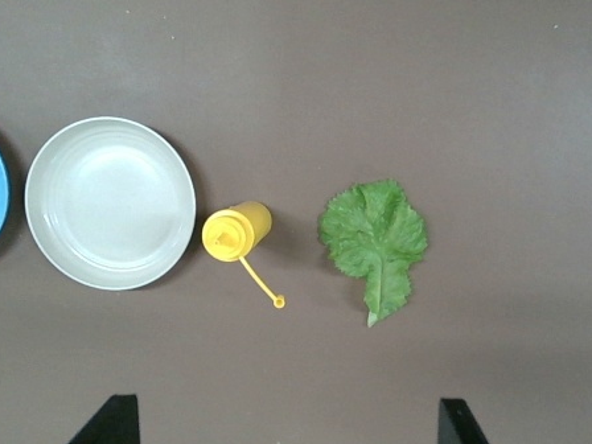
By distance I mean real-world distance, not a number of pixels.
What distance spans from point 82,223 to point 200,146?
170 millimetres

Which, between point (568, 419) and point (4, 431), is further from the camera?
point (4, 431)

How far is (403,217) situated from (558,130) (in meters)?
0.203

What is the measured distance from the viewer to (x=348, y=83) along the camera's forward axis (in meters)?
0.579

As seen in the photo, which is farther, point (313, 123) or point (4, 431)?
point (4, 431)

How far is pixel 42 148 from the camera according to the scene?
593mm

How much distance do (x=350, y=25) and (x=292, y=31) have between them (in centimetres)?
6.6

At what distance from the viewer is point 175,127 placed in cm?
60.3

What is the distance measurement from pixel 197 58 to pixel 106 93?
0.376ft

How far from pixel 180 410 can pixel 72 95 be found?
40.1cm

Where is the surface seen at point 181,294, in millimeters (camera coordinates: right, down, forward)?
(-137, 87, 628)

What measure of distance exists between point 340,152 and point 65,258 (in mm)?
347

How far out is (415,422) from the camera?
62.1cm

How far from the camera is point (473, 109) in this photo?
570 millimetres

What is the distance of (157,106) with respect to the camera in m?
0.602

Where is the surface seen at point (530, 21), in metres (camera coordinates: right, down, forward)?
(0.261, -0.223, 0.553)

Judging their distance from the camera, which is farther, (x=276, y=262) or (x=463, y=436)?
(x=276, y=262)

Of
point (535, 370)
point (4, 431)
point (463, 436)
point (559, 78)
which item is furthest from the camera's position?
point (4, 431)

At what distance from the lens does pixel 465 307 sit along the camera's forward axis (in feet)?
1.963

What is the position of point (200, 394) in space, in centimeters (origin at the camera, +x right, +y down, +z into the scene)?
(-11.8, 21.4, 64.1)

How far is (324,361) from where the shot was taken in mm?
622

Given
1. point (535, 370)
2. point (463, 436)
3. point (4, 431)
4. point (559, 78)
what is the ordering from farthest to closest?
point (4, 431), point (535, 370), point (559, 78), point (463, 436)

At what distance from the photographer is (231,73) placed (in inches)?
23.22
